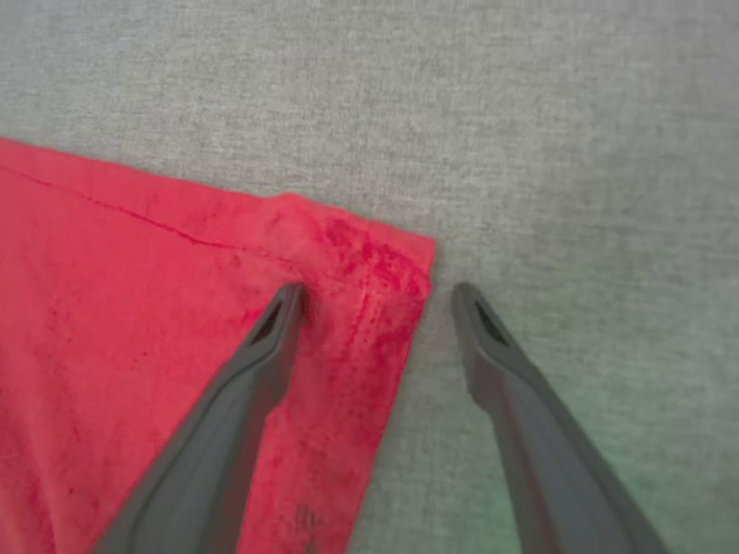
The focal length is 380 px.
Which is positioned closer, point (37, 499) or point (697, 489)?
point (697, 489)

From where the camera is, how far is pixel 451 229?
0.325 feet

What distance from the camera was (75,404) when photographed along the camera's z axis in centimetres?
11.6

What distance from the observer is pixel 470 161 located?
0.101 m

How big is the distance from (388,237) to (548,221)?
0.135ft

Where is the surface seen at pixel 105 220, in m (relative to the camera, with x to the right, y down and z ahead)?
(-0.088, -0.019, 0.123)

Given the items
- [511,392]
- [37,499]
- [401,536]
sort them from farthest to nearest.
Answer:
[37,499], [401,536], [511,392]

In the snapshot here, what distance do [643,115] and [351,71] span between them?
81 millimetres

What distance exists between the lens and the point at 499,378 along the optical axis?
0.247 ft

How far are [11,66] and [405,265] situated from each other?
0.185 m

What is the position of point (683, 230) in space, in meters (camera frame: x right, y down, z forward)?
(0.076, -0.011, 0.089)

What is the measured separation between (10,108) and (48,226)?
0.060 meters

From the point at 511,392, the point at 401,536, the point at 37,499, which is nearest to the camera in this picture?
the point at 511,392

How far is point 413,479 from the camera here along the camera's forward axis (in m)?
0.094

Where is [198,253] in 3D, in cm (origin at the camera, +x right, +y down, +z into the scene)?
(-5.2, -0.7, 11.4)

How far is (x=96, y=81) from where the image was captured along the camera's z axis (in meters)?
0.134

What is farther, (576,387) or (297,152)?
(297,152)

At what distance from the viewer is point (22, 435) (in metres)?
0.118

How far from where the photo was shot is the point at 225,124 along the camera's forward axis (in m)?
0.118

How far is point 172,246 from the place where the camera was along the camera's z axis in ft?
0.382

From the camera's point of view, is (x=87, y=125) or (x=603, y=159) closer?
(x=603, y=159)

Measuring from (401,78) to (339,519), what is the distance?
4.86 inches

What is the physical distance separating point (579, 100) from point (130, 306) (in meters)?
0.143
